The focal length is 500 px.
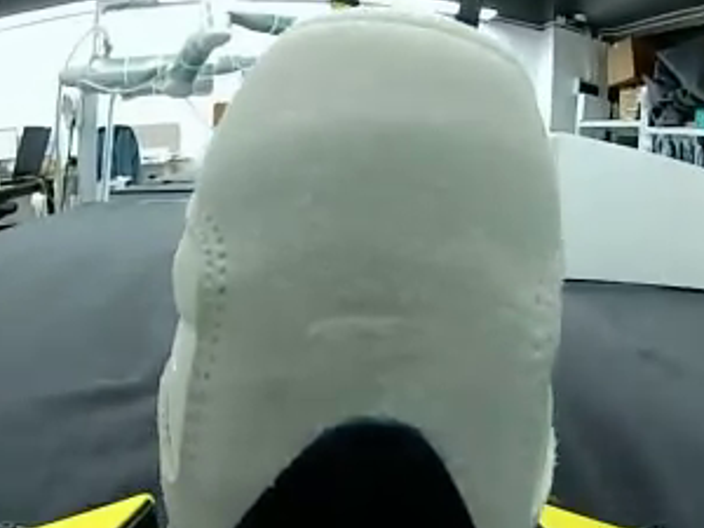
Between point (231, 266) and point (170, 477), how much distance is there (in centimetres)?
3.5

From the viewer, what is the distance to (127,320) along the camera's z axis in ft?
0.895

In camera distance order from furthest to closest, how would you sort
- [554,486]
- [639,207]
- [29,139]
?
[29,139], [639,207], [554,486]

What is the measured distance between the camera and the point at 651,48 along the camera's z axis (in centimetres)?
381.8

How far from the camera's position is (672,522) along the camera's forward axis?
123mm

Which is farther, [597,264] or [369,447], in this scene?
[597,264]

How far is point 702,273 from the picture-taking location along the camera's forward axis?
47.7 centimetres

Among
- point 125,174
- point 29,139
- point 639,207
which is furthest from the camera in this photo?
point 125,174

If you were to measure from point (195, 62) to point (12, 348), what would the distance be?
1.549m

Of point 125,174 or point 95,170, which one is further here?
point 125,174

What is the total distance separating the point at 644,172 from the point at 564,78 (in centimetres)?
497.9

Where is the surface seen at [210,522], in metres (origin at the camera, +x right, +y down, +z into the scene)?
(-0.020, 0.036, 0.061)

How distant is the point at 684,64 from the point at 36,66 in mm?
5860

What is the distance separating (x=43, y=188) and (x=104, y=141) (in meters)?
0.354

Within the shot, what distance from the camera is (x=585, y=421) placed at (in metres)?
0.190

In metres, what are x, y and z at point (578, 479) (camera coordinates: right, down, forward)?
(0.082, 0.074, 0.149)

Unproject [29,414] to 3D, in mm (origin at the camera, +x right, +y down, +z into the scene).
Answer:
(-131, 57, 162)

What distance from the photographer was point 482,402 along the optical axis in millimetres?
59

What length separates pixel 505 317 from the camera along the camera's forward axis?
5.9cm

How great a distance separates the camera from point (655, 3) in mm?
3431

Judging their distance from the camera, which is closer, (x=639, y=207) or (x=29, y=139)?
(x=639, y=207)

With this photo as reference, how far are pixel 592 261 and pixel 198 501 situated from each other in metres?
0.475

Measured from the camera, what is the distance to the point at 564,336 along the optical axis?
0.967 ft
